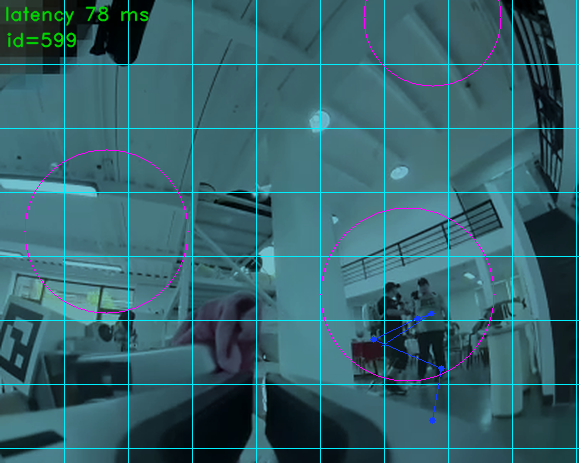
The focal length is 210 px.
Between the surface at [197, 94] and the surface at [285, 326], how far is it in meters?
1.74 m
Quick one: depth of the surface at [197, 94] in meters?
1.48 m
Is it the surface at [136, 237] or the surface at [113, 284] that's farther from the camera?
the surface at [113, 284]
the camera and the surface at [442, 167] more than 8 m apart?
no
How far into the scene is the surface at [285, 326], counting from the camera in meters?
0.86 m
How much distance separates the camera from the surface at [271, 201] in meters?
1.23 m
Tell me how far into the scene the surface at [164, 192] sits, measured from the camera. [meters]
2.29 m
